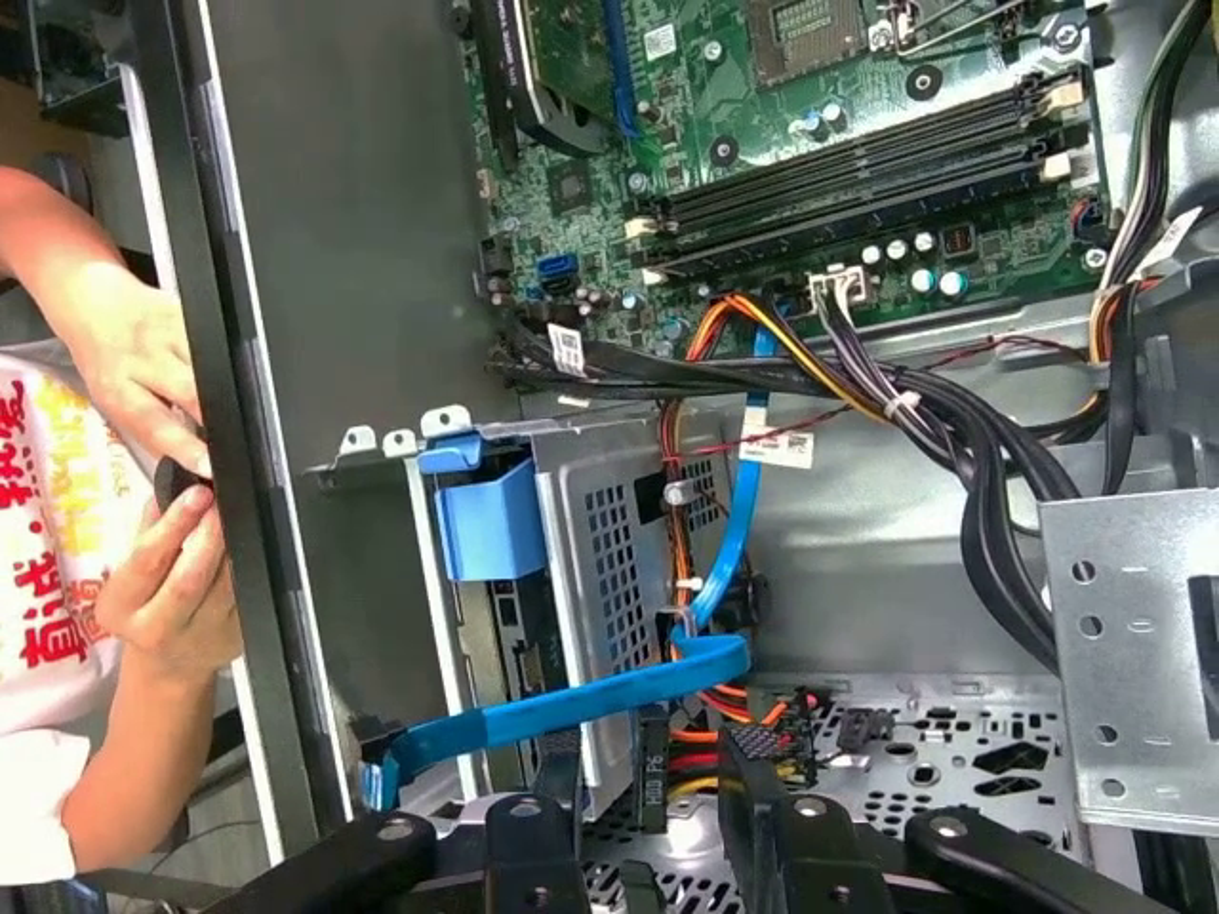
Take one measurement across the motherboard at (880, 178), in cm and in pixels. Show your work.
Actual size ~ 25.0 cm
Endpoints: (479, 178), (1101, 178)
Size in pixels = 1101 - 479 = 622 px
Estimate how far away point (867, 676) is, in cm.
31.6
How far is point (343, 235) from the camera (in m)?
0.27
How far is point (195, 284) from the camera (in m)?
0.22
